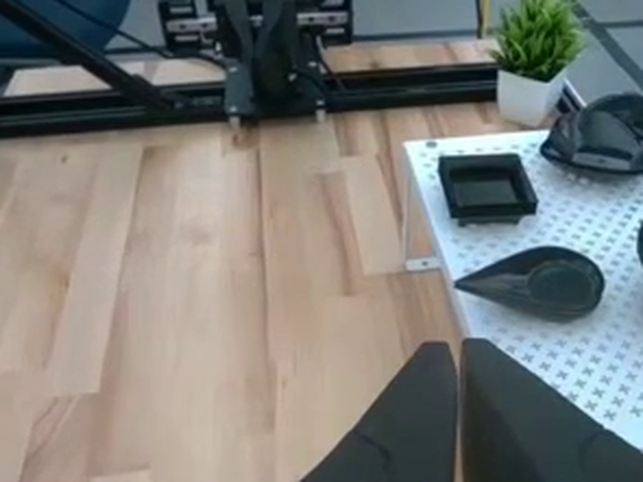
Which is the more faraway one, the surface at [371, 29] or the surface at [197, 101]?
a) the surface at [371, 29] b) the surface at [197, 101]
a)
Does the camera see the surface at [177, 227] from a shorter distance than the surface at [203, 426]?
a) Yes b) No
b)
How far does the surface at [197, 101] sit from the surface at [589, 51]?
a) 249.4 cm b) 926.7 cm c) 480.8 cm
a)
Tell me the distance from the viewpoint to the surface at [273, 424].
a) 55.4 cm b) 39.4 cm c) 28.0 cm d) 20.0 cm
a)
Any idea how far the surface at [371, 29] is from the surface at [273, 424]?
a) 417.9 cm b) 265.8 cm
b)
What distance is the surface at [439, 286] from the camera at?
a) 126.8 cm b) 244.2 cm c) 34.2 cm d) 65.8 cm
d)
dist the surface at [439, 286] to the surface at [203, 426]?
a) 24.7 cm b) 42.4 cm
a)
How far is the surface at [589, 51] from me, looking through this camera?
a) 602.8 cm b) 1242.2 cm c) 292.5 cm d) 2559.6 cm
c)
